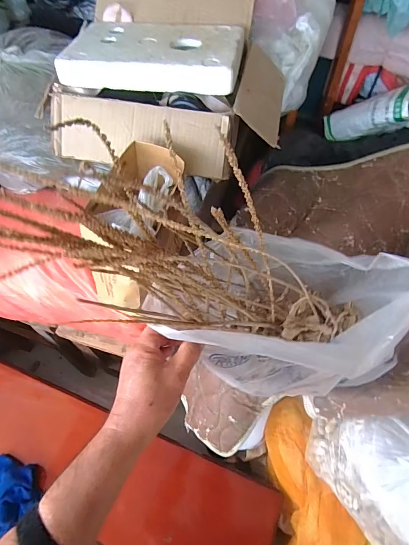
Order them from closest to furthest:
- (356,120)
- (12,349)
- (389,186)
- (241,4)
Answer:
(241,4) < (389,186) < (356,120) < (12,349)

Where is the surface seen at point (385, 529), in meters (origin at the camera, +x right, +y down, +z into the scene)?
(0.346, 0.491, 0.675)

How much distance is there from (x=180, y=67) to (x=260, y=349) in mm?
519

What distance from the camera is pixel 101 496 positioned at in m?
0.30

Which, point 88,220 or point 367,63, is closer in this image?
point 88,220

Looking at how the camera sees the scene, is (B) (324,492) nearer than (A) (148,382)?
No

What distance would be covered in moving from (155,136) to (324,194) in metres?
0.56

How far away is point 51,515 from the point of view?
0.28 meters

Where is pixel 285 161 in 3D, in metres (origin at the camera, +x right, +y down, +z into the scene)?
(0.237, -0.326, 1.035)

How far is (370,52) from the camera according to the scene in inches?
41.88

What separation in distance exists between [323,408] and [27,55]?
1.00 m

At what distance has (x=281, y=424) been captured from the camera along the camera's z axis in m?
0.87

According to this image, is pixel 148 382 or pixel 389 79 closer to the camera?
pixel 148 382

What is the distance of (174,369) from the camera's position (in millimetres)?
365

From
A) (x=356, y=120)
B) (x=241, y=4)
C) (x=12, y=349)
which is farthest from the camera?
(x=12, y=349)

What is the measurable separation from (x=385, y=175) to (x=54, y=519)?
102.8 centimetres

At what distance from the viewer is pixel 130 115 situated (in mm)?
657

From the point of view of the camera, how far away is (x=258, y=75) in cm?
71.3

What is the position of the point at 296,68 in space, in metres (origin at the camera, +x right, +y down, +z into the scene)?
(0.209, -0.463, 0.802)

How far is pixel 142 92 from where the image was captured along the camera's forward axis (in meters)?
0.65

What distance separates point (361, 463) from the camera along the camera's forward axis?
0.70 meters

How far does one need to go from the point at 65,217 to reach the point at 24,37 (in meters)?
0.88

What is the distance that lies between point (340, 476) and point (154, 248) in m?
0.70
